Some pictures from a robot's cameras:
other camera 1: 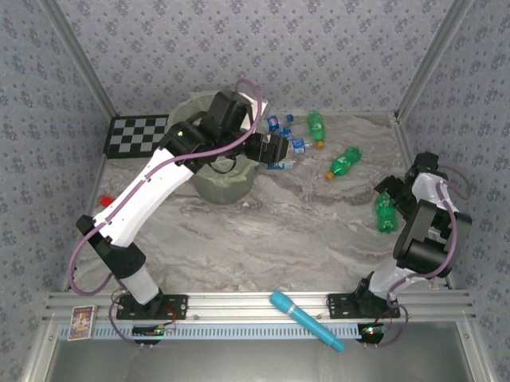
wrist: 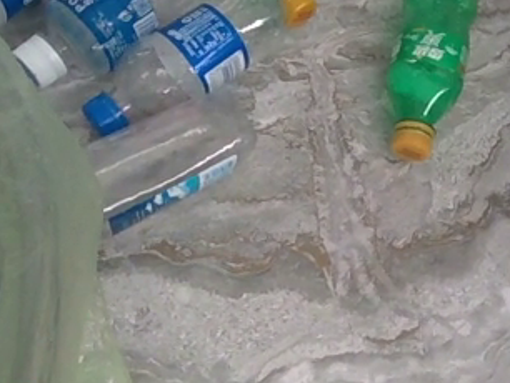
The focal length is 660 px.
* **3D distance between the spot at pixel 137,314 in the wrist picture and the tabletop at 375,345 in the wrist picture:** 16.0 cm.
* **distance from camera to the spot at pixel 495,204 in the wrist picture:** 49.9 cm.
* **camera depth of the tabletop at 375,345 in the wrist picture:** 44.8 cm.
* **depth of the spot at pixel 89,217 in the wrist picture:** 17.4 cm.
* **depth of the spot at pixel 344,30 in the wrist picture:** 54.3 cm.
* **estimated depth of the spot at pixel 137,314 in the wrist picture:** 43.9 cm.
